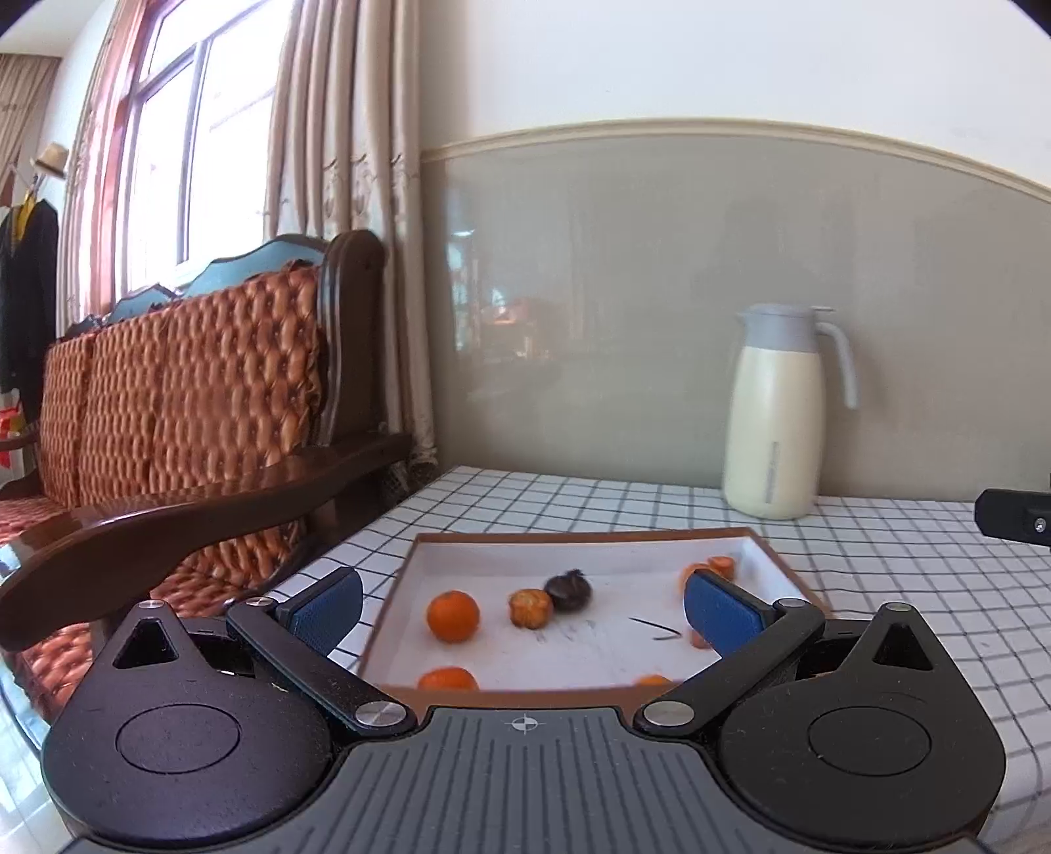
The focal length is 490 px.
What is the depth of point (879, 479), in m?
0.627
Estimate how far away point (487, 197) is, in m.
0.728
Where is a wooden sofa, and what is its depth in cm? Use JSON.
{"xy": [198, 408], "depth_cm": 75.5}
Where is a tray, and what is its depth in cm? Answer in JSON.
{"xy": [579, 542], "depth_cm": 45.5}
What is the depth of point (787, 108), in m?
0.544
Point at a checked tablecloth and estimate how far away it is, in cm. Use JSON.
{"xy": [920, 592], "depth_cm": 36.7}
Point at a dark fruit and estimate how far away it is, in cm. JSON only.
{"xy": [569, 590], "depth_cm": 39.7}
